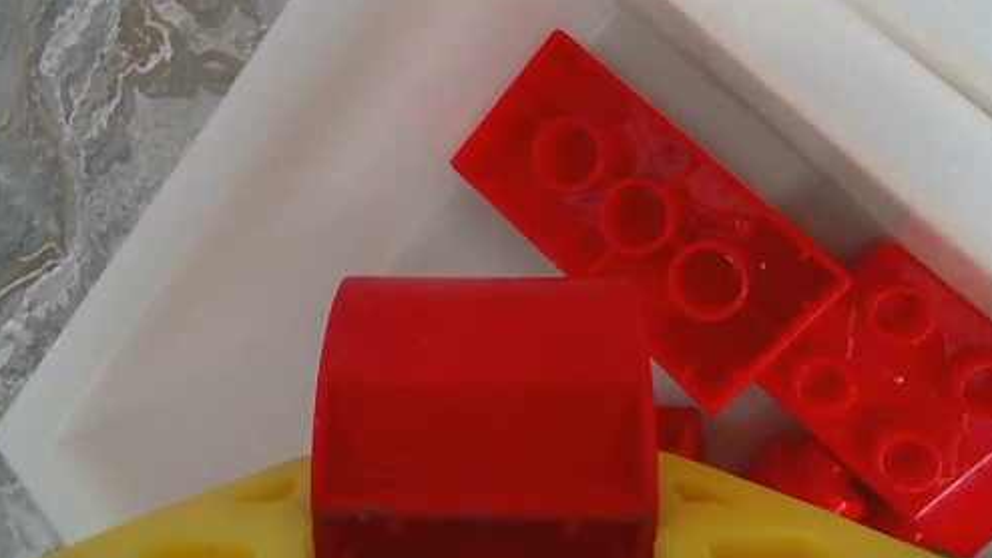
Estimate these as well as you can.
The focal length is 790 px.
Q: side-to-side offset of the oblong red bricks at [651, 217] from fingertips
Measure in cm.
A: 2.9 cm right
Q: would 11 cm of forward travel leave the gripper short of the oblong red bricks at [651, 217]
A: no
